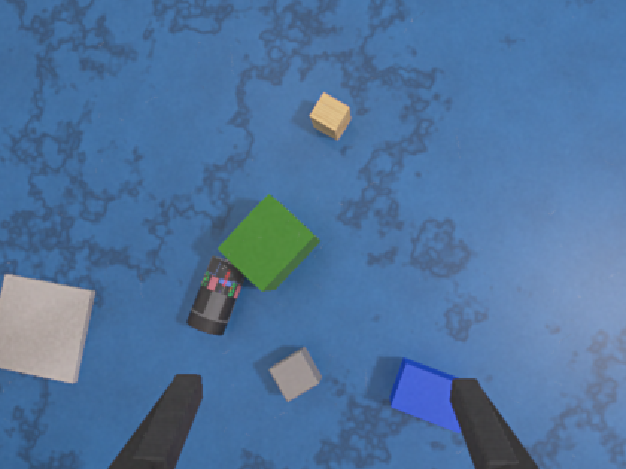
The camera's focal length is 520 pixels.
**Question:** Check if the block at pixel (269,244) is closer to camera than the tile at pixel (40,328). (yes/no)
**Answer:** Yes.

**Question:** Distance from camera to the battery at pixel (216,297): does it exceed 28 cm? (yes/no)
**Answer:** Yes.

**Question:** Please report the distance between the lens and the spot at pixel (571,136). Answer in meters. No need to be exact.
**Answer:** 0.44 m.

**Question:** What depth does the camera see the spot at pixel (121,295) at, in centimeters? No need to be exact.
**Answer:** 47 cm.

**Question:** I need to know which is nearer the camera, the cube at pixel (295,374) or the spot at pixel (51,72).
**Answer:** The cube at pixel (295,374).

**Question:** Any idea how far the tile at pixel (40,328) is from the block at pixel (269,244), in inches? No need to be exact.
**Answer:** 9 in.

